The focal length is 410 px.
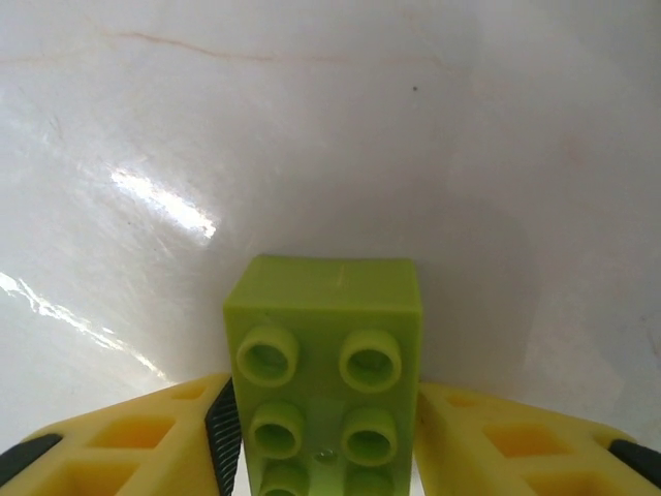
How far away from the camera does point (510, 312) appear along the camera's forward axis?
80mm

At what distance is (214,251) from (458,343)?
54mm

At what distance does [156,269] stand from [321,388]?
0.142 ft

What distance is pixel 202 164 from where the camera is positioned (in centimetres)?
7.5

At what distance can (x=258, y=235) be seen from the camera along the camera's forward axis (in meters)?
0.080

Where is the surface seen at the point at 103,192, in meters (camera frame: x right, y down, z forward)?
(-0.045, -0.011, 0.080)

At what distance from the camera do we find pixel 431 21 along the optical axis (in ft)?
0.205

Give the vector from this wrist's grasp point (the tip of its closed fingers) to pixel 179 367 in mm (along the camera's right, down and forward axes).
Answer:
(-37, -6, 1)

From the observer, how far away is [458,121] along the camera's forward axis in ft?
0.221

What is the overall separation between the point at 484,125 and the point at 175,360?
0.082 metres

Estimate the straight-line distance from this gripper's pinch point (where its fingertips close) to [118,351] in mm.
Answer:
52

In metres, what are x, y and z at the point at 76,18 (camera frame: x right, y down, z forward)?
(-0.043, -0.039, 0.068)

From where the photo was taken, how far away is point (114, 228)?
8.3 centimetres

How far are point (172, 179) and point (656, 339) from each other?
0.099m

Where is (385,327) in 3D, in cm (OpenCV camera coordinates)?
(0.9, 1.2, 6.4)

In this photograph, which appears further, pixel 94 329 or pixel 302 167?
pixel 94 329

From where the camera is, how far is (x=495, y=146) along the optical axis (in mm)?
68

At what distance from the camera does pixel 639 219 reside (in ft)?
0.231

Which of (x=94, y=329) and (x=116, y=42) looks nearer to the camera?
(x=116, y=42)

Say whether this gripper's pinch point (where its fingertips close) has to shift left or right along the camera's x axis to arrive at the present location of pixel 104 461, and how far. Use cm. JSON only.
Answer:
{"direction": "left", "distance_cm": 3.4}

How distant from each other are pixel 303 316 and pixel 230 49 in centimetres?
4.6

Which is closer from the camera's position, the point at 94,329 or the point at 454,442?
the point at 454,442

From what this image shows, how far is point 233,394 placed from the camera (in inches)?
3.30
